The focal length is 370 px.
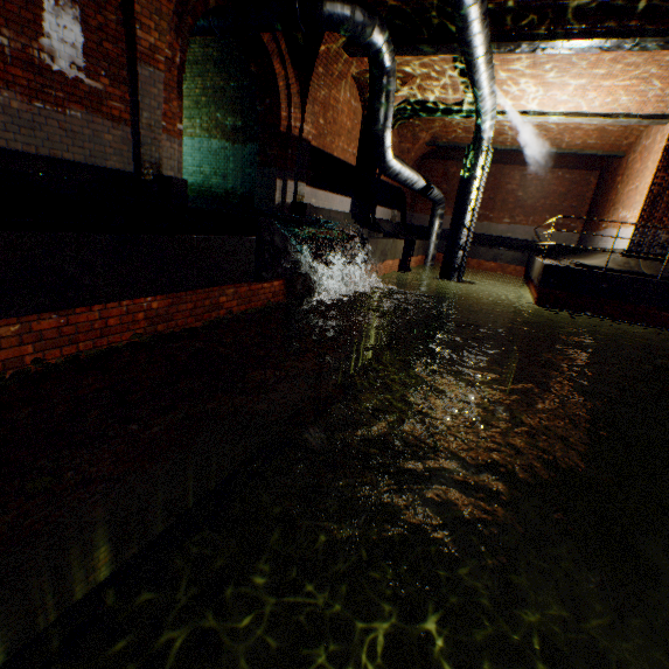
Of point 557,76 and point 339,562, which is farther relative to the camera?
point 557,76

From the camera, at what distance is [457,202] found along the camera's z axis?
43.2 feet

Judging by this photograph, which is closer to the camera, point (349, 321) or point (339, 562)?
point (339, 562)

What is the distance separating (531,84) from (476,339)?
1237 cm

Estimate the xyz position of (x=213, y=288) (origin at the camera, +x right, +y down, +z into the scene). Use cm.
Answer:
(-171, -64, 533)

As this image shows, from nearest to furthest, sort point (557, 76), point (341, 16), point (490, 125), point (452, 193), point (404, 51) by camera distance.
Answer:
point (341, 16), point (404, 51), point (557, 76), point (490, 125), point (452, 193)

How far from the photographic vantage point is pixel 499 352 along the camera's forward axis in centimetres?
1747

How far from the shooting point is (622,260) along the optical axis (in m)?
11.4

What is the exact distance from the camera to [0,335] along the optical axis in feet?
10.3

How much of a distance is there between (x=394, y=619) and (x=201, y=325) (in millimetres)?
5312

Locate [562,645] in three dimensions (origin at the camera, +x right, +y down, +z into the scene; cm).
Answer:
(345, 470, 545)

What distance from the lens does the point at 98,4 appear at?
531 centimetres

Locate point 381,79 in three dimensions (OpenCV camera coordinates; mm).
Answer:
(1041, -5599, 8392)

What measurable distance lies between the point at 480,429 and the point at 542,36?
946 centimetres

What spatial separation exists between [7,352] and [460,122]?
55.6 ft

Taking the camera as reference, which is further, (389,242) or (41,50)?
(389,242)

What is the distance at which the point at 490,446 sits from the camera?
34.1ft

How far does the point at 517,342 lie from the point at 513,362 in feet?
2.52

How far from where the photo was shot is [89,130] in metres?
5.55

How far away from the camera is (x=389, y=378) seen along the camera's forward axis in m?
13.4

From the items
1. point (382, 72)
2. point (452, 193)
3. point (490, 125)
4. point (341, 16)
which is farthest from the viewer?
point (452, 193)

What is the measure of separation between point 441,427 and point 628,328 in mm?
5785

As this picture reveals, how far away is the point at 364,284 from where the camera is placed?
10.5m
